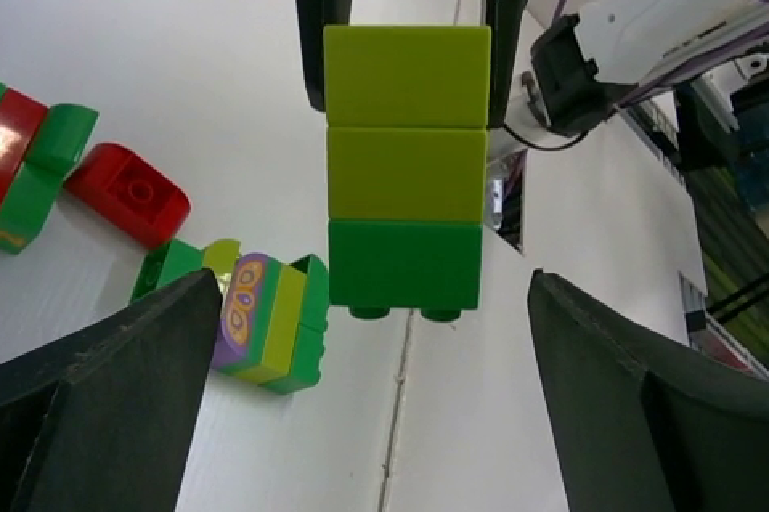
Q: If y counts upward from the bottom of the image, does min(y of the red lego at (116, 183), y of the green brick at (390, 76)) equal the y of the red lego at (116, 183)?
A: Yes.
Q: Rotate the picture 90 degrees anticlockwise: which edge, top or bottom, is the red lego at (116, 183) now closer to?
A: Bottom.
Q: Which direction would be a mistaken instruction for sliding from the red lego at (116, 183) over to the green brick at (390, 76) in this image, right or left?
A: Left.
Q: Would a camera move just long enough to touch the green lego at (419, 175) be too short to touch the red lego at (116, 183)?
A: Yes.
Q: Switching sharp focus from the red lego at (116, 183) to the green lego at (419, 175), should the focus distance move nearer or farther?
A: Nearer.
